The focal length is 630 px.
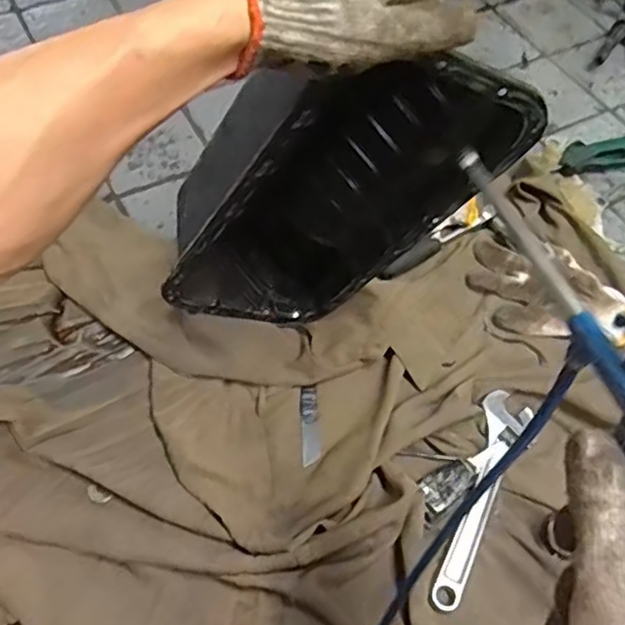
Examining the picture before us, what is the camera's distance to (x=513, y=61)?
104.5 centimetres

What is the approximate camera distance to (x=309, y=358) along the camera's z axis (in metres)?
0.714

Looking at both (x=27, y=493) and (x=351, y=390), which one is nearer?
(x=27, y=493)

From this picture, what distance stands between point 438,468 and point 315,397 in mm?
154

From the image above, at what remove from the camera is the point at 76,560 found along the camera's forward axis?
58.9cm

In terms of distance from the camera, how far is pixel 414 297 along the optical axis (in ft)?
2.538

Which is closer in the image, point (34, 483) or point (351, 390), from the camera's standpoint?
point (34, 483)

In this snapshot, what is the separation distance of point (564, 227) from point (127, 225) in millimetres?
566

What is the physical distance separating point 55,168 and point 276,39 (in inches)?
5.69

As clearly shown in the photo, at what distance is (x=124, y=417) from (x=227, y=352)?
13.3cm

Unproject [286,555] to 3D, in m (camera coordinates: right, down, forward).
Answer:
(-0.025, 0.229, 0.589)

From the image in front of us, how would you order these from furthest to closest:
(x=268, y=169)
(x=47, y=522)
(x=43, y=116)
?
(x=47, y=522) → (x=268, y=169) → (x=43, y=116)

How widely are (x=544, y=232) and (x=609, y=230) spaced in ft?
0.361

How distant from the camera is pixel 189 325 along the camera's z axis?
2.303ft

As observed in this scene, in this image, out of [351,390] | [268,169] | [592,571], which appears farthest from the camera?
[351,390]

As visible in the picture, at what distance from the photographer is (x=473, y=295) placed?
2.600 feet

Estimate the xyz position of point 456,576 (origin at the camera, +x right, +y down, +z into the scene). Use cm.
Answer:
(14.0, 25.9, 61.6)

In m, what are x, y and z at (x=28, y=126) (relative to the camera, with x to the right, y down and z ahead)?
(-0.134, -0.087, 0.291)

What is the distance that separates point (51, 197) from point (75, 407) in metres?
0.416

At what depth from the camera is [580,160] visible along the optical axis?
0.914 meters

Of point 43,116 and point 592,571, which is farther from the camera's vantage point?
point 43,116

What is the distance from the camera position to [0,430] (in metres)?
0.640

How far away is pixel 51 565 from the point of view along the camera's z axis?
584mm
